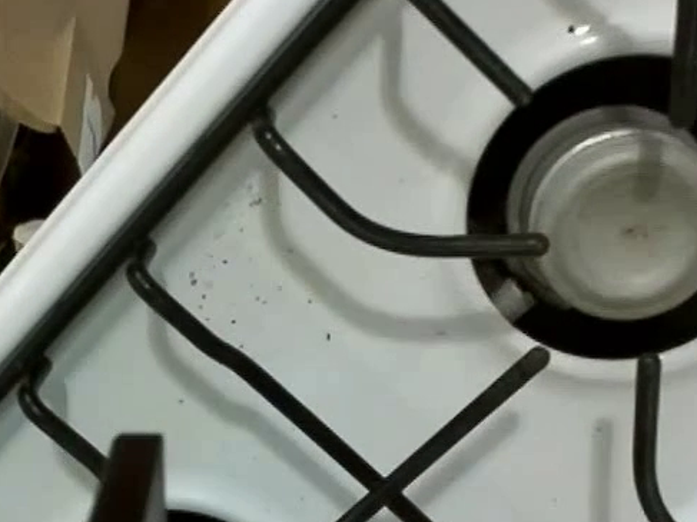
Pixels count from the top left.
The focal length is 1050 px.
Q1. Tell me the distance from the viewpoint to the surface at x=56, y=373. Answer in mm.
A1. I'd say 377 millimetres.

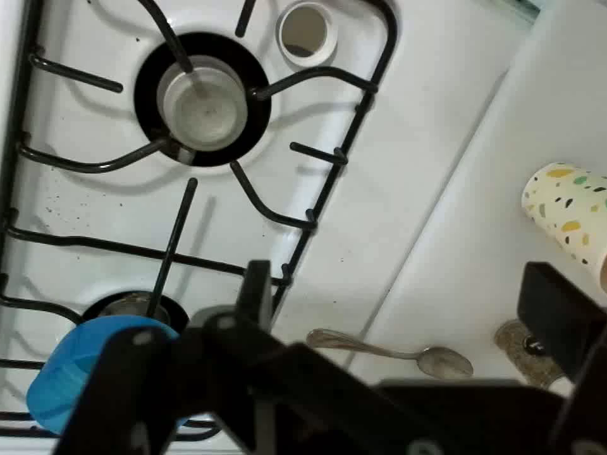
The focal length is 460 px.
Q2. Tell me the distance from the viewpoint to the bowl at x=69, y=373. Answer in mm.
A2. I'd say 315 millimetres.

